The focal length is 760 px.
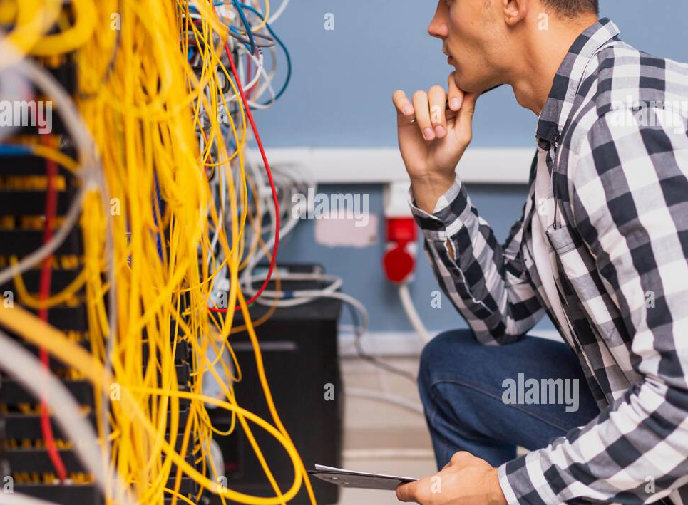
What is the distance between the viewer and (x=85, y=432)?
1.67ft

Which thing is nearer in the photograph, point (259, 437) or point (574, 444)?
point (574, 444)

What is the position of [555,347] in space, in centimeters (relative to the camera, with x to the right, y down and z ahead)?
(31, 14, 112)

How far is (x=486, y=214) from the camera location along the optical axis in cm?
186

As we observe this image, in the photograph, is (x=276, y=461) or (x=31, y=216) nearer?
(x=31, y=216)

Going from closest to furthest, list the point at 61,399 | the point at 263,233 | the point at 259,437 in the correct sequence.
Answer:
the point at 61,399 → the point at 259,437 → the point at 263,233

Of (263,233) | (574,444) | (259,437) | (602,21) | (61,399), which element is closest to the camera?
(61,399)

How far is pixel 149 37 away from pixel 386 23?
3.97ft

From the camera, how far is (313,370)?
1.33 m

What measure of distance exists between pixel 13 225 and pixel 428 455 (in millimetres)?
1171

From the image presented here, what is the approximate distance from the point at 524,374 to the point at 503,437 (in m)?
0.09

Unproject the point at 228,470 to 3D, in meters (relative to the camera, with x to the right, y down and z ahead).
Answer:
(-0.20, 0.38, 1.32)

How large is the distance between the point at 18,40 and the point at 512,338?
0.91 m

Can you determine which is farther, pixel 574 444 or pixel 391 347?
pixel 391 347

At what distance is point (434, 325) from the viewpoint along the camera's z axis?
188 centimetres

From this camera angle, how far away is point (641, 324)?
700 mm

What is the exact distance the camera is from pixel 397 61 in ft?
5.65

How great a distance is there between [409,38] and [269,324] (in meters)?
0.77

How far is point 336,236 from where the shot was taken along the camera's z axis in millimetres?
1817

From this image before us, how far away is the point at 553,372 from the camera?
3.53 ft

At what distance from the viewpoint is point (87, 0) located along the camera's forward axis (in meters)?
0.44

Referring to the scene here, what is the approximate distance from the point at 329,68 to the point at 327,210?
33 cm

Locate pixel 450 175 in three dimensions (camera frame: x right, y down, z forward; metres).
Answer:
(0.15, -0.11, 1.06)
